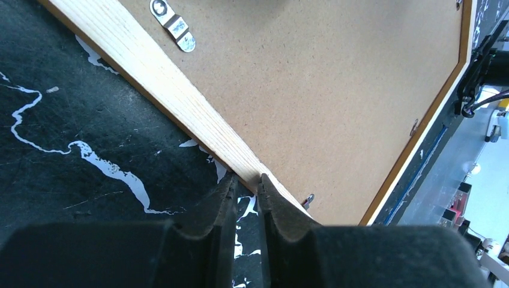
Please say whether the small metal clip at pixel (172, 21) lies to the right of the robot's hand. Yes or no?
=> no
Relative to my fingertips, how far to the side is the plain brown rectangular backing board at pixel (320, 74)? Answer in m.
=> right: 0.050 meters
Checking: how far is the small metal clip at pixel (172, 21) from my camera right now? Answer in m.
=> 0.102 meters
Give the along-axis distance from the fingertip plane to the plain brown rectangular backing board at pixel (320, 74). Answer in m.
=> 0.065 meters
